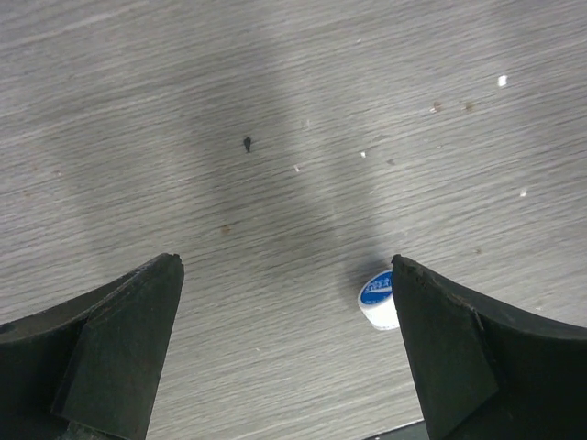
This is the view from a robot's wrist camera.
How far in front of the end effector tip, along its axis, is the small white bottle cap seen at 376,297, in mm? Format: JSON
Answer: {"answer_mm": 9}
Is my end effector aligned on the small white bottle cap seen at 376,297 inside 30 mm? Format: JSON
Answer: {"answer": false}
